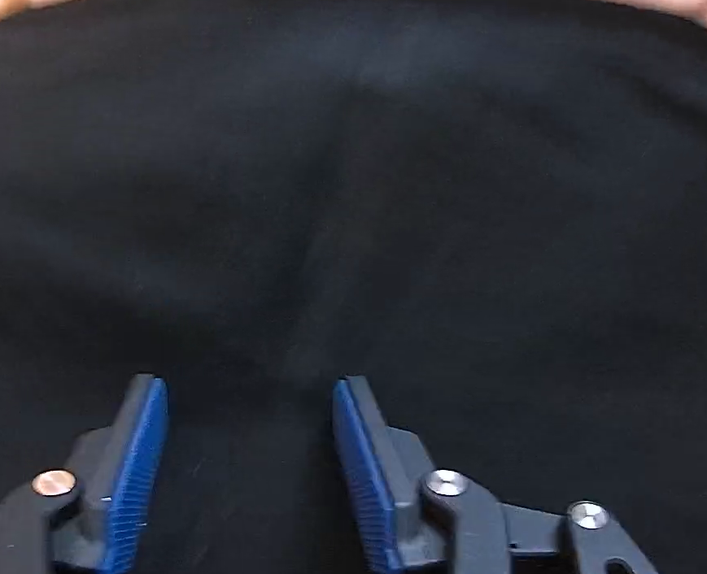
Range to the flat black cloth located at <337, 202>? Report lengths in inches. 6in.
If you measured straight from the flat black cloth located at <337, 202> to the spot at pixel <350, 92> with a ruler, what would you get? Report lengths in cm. 4cm.
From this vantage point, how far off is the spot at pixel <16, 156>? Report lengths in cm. 16cm.
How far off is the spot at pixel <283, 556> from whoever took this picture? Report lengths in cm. 11cm.
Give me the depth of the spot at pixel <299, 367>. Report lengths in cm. 13cm.
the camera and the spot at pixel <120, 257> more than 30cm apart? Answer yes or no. No.
